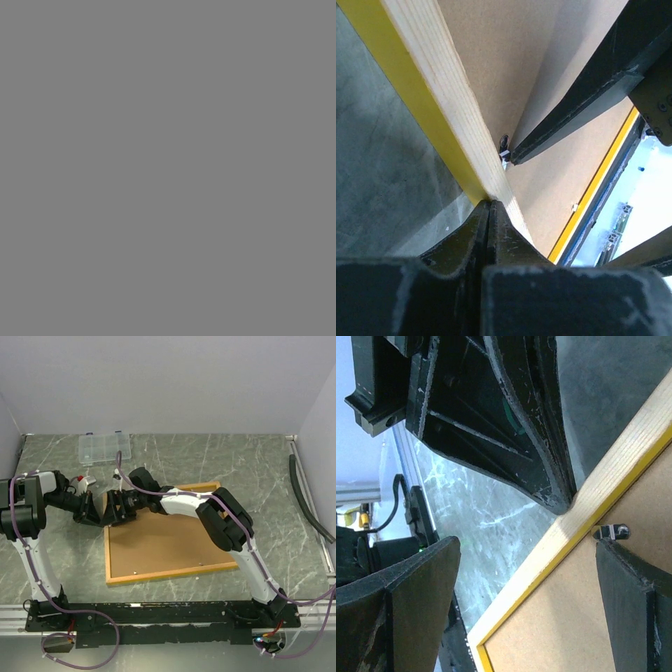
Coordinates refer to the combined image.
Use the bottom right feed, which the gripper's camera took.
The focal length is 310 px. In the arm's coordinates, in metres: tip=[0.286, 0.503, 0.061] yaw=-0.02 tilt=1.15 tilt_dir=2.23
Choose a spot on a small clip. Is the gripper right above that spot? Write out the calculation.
Small clip: pixel (612, 531)
Going straight down, the gripper lands at: (568, 537)
Gap right in the image ~ 0.025 m
Gap up in the image ~ 0.005 m
Image right, in the arm's axes = (cos(yaw), sin(yaw)) = (cos(-0.02), sin(-0.02)) = (1.000, -0.020)
Image up, in the arm's axes = (-sin(yaw), cos(yaw)) = (0.020, 1.000)
Move = gap right * image right + gap up * image up = 0.025 * (1.000, -0.020) + 0.005 * (0.020, 1.000) = (0.025, 0.005) m
New position = tip + move = (0.286, 0.503) + (0.025, 0.005) = (0.311, 0.508) m
Distance to move = sqrt(0.025**2 + 0.005**2) = 0.025 m
Lined up (within 0.02 m)? 0.025 >= 0.02, so no
